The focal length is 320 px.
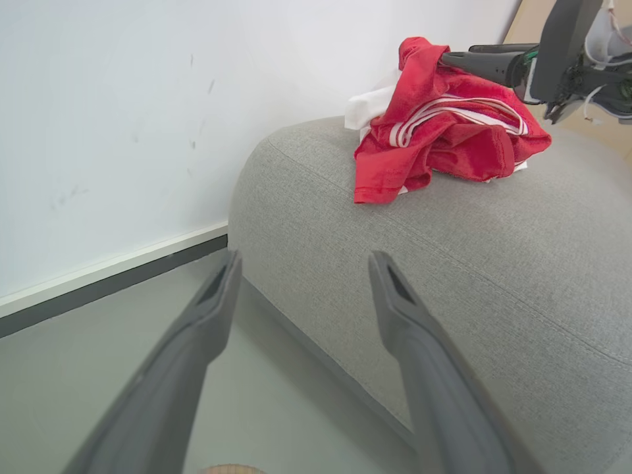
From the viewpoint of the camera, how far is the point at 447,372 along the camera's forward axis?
0.231ft

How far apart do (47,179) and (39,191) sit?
0.061ft

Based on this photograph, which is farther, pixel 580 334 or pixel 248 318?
pixel 248 318

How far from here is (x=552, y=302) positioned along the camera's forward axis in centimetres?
29.4

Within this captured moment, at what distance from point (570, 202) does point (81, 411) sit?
695 mm

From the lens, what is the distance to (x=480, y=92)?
1.257 ft

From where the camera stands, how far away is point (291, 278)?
431 millimetres

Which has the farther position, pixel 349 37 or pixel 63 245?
pixel 349 37

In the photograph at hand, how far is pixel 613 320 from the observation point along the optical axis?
0.283 m

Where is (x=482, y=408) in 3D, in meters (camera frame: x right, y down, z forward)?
(0.033, 0.034, 0.061)

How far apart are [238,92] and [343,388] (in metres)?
0.521

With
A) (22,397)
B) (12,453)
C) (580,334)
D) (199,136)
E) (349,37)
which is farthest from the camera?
(349,37)

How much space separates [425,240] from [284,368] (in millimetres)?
324

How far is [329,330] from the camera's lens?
1.364 feet

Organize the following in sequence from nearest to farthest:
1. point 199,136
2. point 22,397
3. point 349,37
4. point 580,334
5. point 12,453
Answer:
point 580,334 < point 12,453 < point 22,397 < point 199,136 < point 349,37

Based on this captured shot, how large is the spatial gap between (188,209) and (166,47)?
0.855ft

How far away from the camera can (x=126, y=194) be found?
47.3 cm

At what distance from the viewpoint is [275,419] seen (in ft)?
1.473

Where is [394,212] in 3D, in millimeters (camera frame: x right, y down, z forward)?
(87, -27, 357)

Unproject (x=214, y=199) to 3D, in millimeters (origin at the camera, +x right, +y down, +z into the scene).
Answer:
(-196, -74, 616)

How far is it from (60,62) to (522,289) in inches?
21.22

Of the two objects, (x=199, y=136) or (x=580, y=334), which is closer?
(x=580, y=334)

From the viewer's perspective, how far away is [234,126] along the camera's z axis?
563mm
